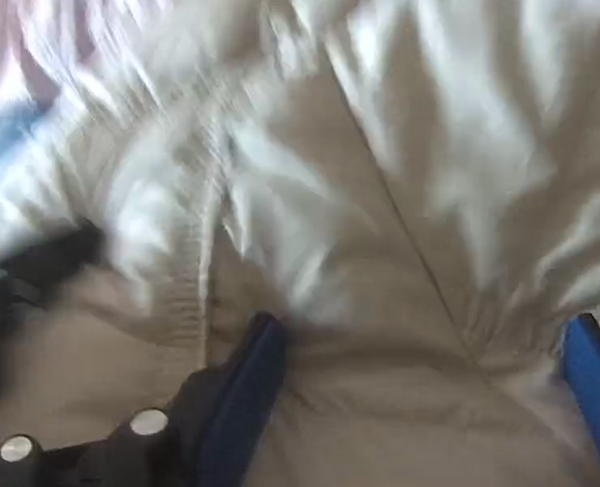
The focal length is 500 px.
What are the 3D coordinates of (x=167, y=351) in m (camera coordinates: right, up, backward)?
(-0.034, -0.026, -0.119)

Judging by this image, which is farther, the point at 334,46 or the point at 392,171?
the point at 334,46

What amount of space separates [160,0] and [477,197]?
0.955 ft

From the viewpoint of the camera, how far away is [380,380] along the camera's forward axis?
110mm

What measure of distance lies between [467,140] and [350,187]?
0.03 metres

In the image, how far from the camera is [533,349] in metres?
0.11

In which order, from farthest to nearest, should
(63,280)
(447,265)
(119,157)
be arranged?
(119,157) → (63,280) → (447,265)

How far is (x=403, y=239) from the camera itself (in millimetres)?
116

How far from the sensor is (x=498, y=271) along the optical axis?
0.355 feet

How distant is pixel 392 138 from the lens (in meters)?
0.12

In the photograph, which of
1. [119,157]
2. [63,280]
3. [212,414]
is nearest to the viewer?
[212,414]

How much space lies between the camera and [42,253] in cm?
14.0

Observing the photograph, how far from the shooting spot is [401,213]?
0.388 feet

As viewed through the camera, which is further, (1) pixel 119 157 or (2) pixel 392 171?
(1) pixel 119 157

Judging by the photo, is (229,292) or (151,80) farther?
(151,80)

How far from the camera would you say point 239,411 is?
92mm

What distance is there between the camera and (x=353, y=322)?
11.2cm

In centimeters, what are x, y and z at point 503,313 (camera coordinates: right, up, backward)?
(4.7, -1.7, -10.8)

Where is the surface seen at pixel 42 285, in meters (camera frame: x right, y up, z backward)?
(-0.078, -0.014, -0.135)

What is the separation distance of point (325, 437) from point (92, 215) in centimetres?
10.2

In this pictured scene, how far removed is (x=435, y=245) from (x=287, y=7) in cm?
10.1

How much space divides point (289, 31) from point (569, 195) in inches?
4.05

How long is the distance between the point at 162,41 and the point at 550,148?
140mm
